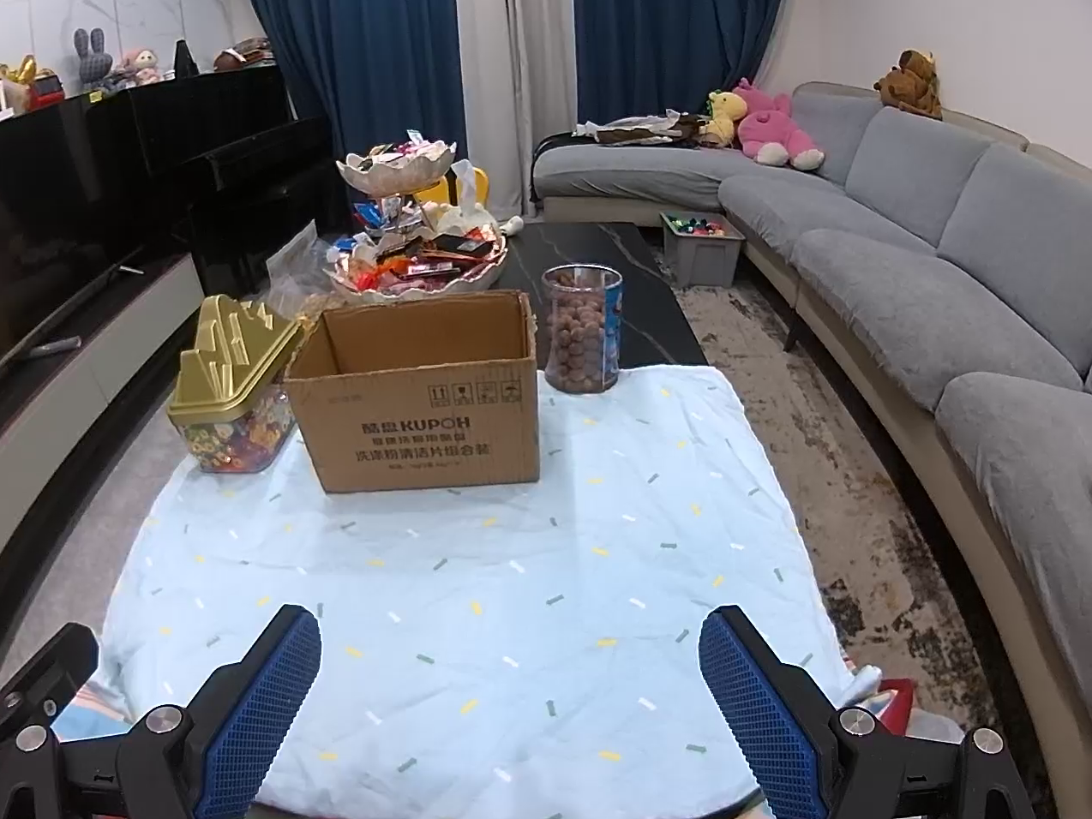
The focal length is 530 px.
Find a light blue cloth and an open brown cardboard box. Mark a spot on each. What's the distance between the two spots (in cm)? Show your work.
Light blue cloth: pixel (477, 581), depth: about 45.8 cm
Open brown cardboard box: pixel (416, 404), depth: about 47.1 cm
Gap across the image: about 16.6 cm
Depth gap = 47.1 - 45.8 = 1.3 cm
Straight-line distance = sqrt(gap across the image^2 + depth gap^2) = sqrt(16.6^2 + 1.3^2) = 16.7 cm
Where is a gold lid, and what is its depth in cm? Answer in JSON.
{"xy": [237, 402], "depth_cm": 52.9}
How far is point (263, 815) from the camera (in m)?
0.346
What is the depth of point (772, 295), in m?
1.693
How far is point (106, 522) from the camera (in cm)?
112.1
